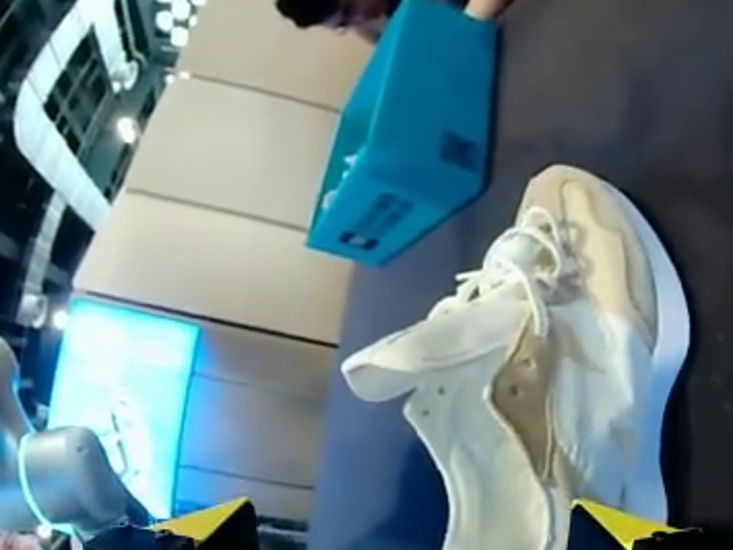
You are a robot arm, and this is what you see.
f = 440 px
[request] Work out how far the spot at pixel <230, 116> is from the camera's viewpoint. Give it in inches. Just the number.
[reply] 94.1
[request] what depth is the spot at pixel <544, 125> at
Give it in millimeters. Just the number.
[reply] 387
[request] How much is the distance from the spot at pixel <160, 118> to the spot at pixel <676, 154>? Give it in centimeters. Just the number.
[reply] 265.0
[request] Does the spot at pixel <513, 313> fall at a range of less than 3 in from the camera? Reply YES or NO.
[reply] NO
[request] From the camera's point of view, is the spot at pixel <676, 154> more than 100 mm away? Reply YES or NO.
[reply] YES
